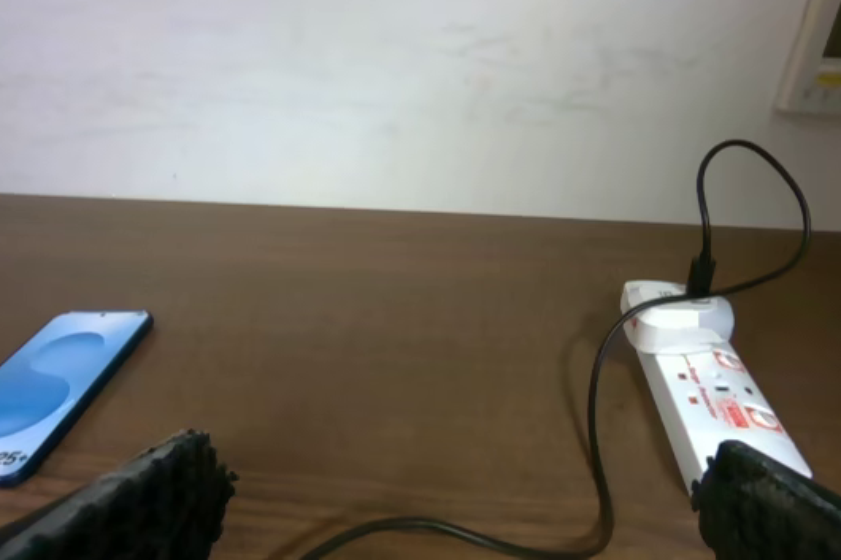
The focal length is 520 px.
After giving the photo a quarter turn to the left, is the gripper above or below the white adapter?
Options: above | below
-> below
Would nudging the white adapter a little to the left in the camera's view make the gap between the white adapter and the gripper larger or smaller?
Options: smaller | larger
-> smaller
